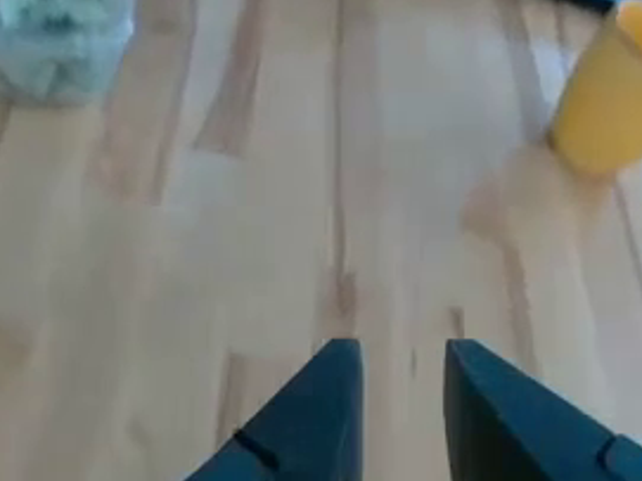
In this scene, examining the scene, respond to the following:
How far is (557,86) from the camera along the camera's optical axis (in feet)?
1.984

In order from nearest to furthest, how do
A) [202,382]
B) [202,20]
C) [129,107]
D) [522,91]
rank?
[202,382] → [129,107] → [202,20] → [522,91]

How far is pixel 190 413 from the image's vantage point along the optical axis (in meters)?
0.352

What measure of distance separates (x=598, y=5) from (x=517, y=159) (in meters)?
0.251

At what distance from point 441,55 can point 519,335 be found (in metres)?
0.242

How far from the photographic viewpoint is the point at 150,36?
1.619 ft

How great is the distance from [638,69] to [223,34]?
0.874 ft

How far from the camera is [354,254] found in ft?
1.434

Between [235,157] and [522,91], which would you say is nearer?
[235,157]

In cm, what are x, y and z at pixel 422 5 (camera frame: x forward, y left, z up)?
(61.5, -8.2, 18.7)

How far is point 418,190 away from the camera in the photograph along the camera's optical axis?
1.589ft

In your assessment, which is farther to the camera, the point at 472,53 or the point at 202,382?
the point at 472,53

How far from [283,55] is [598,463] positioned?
47.9 cm

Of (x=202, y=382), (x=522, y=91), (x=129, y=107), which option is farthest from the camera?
(x=522, y=91)

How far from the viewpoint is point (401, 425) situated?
0.380 m

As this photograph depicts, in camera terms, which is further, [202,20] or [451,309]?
[202,20]

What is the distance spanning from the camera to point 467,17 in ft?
2.045

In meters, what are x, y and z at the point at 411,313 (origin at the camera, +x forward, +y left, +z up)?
(0.424, -0.050, -0.040)

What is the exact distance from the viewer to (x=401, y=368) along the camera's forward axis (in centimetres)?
40.1

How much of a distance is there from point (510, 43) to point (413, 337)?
1.029 feet

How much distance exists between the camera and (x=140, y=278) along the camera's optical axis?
38.6 centimetres

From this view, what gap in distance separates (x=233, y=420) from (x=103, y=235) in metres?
0.116

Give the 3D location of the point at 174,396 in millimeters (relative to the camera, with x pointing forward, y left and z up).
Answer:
(354, 67, -71)
